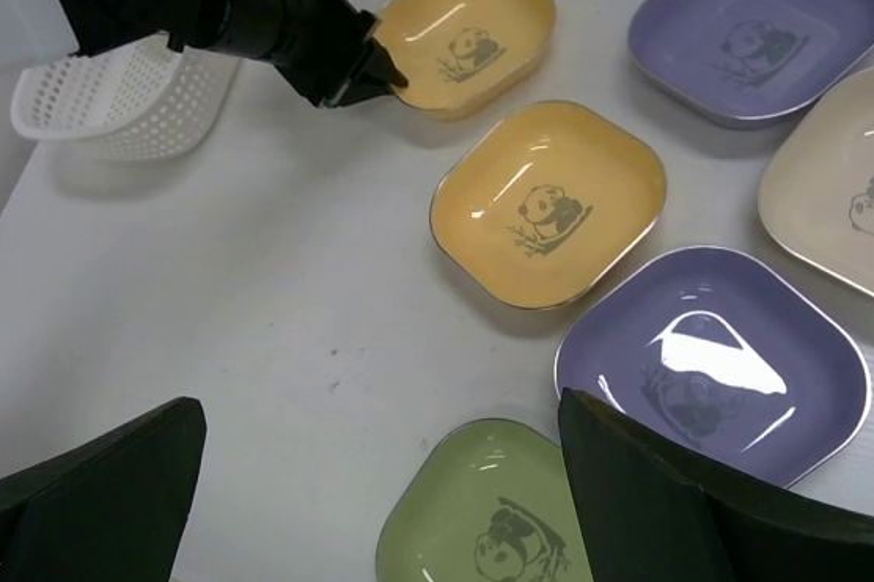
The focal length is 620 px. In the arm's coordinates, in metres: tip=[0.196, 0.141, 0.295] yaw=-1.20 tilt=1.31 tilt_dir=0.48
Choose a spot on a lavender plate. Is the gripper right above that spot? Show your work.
Lavender plate: pixel (705, 346)
Where the gripper would land: (572, 523)
Gap right in the picture ≈ 0.094 m
Gap up in the picture ≈ 0.098 m
Picture right, in the arm's axes = (cos(yaw), sin(yaw)) = (cos(-1.20), sin(-1.20)) = (0.362, -0.932)
Picture up, in the arm's axes = (-sin(yaw), cos(yaw)) = (0.932, 0.362)
Move = gap right * picture right + gap up * picture up = 0.094 * (0.362, -0.932) + 0.098 * (0.932, 0.362) = (0.125, -0.052) m
Target = tip + move = (0.196, 0.141) + (0.125, -0.052) = (0.321, 0.089) m
Length of the move = sqrt(0.125^2 + (-0.052)^2) = 0.135 m
Lined up (within 0.02 m)? 0.135 >= 0.02, so no
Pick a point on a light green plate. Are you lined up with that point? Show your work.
Light green plate: pixel (481, 562)
Where the gripper would land: (572, 523)
Gap right in the picture ≈ -0.057 m
Gap up in the picture ≈ -0.021 m
Picture right, in the arm's axes = (cos(yaw), sin(yaw)) = (cos(-1.20), sin(-1.20)) = (0.362, -0.932)
Picture up, in the arm's axes = (-sin(yaw), cos(yaw)) = (0.932, 0.362)
Move = gap right * picture right + gap up * picture up = -0.057 * (0.362, -0.932) + (-0.021) * (0.932, 0.362) = (-0.040, 0.046) m
Target = tip + move = (0.196, 0.141) + (-0.040, 0.046) = (0.156, 0.187) m
Length of the move = sqrt((-0.040)^2 + 0.046^2) = 0.061 m
Lined up (within 0.02 m)? 0.061 >= 0.02, so no
